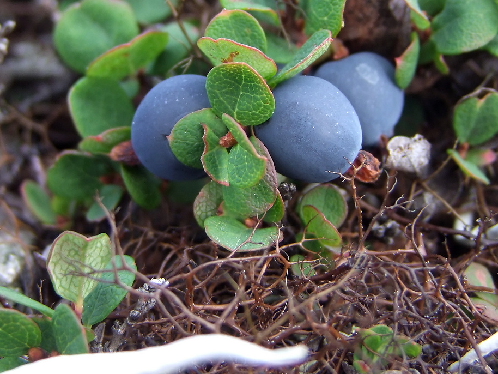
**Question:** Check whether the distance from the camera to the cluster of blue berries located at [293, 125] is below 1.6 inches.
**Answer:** no

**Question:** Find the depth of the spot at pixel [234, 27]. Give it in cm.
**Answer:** Around 7.2 centimeters.

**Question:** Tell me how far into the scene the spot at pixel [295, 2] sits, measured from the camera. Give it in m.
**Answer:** 0.081 meters.

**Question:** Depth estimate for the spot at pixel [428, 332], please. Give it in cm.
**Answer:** It's 6.9 centimeters away.

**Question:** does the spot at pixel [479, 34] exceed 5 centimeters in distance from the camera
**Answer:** yes

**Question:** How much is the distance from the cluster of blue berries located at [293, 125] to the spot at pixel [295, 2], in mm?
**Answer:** It's about 19 millimeters.

